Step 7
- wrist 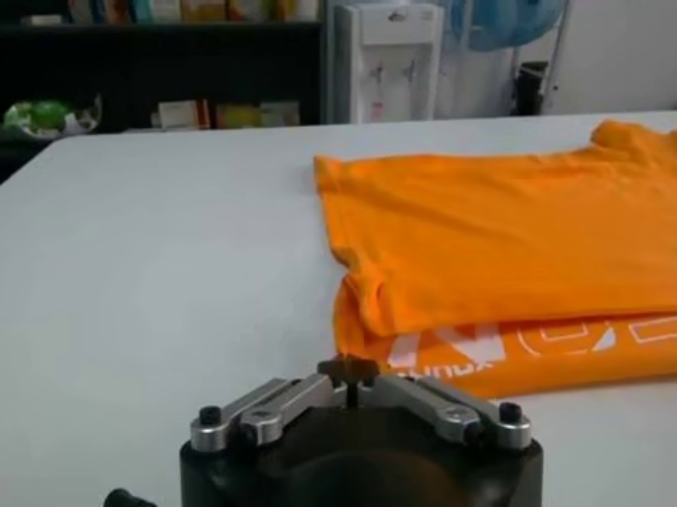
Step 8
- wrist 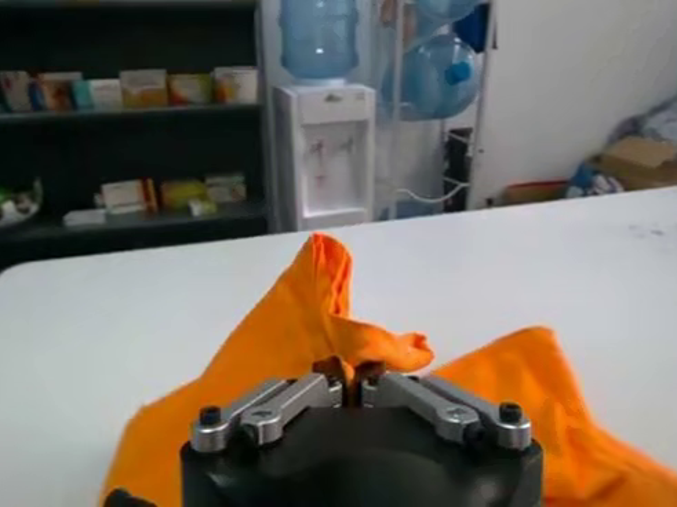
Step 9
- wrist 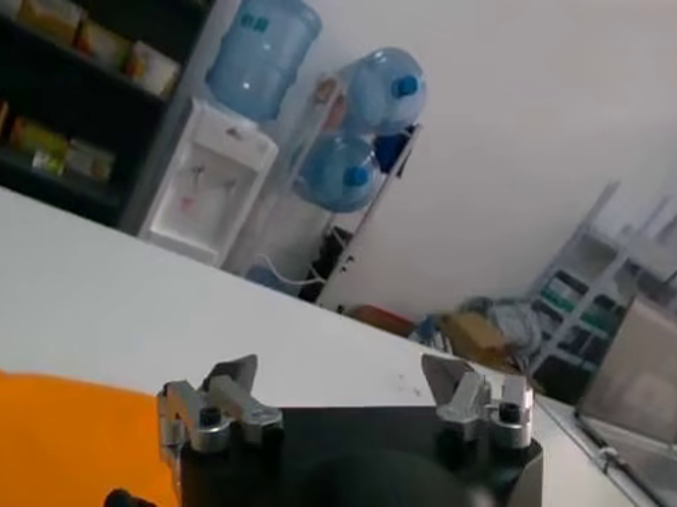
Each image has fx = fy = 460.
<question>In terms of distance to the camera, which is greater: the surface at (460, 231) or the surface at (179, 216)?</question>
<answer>the surface at (460, 231)</answer>
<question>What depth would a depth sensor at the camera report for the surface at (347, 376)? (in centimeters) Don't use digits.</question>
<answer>fifty-three centimetres</answer>
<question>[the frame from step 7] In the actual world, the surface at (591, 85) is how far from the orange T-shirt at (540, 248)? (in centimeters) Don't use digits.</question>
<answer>two hundred one centimetres</answer>
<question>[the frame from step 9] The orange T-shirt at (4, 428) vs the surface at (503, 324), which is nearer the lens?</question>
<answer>the orange T-shirt at (4, 428)</answer>
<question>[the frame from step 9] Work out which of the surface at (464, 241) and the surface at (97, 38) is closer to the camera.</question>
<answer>the surface at (97, 38)</answer>
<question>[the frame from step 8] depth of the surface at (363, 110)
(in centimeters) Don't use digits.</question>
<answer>one hundred fifty centimetres</answer>
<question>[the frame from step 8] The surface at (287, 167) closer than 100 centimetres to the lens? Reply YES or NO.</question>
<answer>NO</answer>
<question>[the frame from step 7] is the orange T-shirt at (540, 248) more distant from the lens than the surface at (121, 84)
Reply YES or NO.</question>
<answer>NO</answer>
